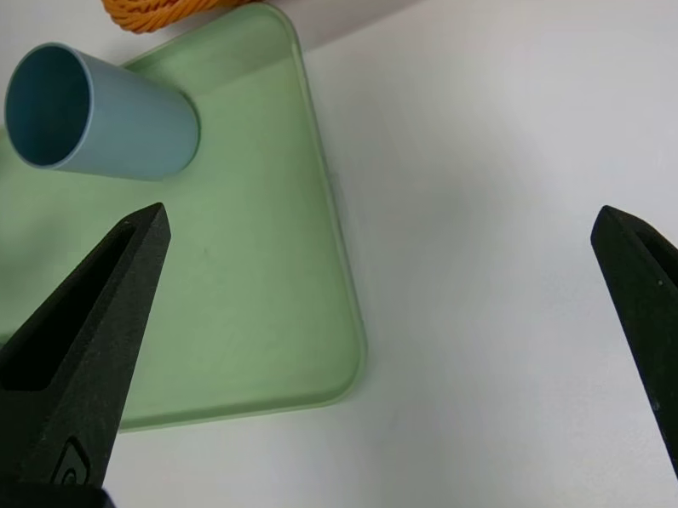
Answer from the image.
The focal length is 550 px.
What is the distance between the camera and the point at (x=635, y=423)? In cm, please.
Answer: About 28.8 cm.
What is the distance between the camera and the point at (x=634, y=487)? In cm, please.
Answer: About 28.8 cm.
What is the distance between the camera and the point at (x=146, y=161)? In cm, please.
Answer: About 35.1 cm.
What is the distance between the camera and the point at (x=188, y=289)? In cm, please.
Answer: About 39.9 cm.
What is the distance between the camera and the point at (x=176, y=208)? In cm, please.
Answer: About 40.3 cm.
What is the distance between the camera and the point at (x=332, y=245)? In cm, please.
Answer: About 35.5 cm.
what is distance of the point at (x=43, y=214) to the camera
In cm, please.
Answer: About 46.0 cm.
